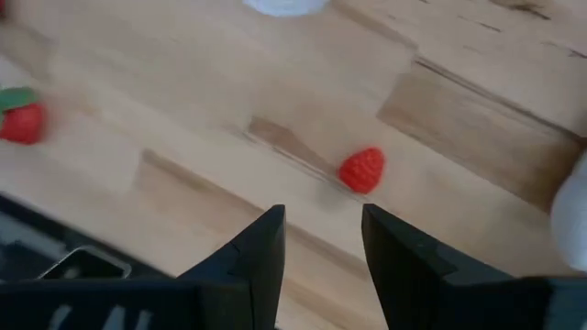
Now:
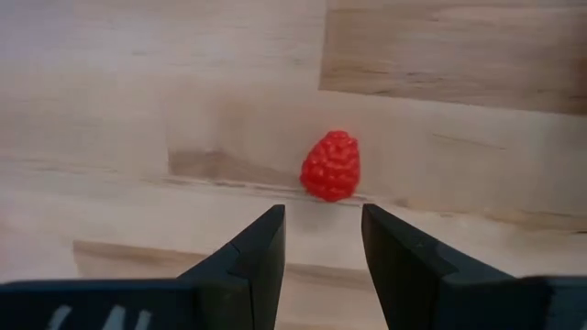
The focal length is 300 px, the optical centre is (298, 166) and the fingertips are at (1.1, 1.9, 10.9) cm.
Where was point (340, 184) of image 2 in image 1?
[366, 183]
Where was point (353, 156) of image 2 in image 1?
[380, 168]
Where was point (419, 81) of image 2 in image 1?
[439, 139]
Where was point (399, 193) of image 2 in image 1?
[396, 204]
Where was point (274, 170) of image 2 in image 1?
[317, 156]
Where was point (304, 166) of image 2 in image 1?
[345, 162]
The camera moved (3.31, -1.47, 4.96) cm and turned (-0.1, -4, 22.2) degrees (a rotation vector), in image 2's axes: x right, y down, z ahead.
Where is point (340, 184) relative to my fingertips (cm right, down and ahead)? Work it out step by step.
In image 1: (366, 183)
Lens distortion: small
Corrected for the turn = (366, 183) rotated by (0.1, 4, -22.2) degrees = (389, 151)
Parallax in x = 389 - 340 = 49 px
Pixels from centre = 389 - 298 = 91 px
Depth = (focal length * move right - pixels from centre * move ahead) / parallax = (300 * 3.31 - 91 * 4.96) / 49 = (993 - 451.36) / 49 = 541.64 / 49 = 11.1 cm
Right of the camera = (x - centre x) * depth / focal length = (340 - 298) * 11.1 / 300 = 1.6 cm
Down from the camera = (y - centre y) * depth / focal length = (184 - 166) * 11.1 / 300 = 0.7 cm
Offset = (right, down, depth) - fingertips = (1.6, 0.7, 11.1) - (1.1, 1.9, 10.9) = (0.5, -1.2, 0.2) cm
Is that point where the fingertips would close? maybe
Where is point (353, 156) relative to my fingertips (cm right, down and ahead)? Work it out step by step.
In image 1: (380, 168)
Lens distortion: small
Corrected for the turn = (380, 168) rotated by (0.1, 4, -22.2) degrees = (397, 132)
Parallax in x = 397 - 353 = 44 px
Pixels from centre = 397 - 298 = 99 px
Depth = (focal length * move right - pixels from centre * move ahead) / parallax = (300 * 3.31 - 99 * 4.96) / 44 = (993 - 491.04) / 44 = 501.96 / 44 = 11.4 cm
Right of the camera = (x - centre x) * depth / focal length = (353 - 298) * 11.4 / 300 = 2.1 cm
Down from the camera = (y - centre y) * depth / focal length = (156 - 166) * 11.4 / 300 = -0.4 cm
Offset = (right, down, depth) - fingertips = (2.1, -0.4, 11.4) - (1.1, 1.9, 10.9) = (1.0, -2.3, 0.5) cm
Is that point where the fingertips would close? no
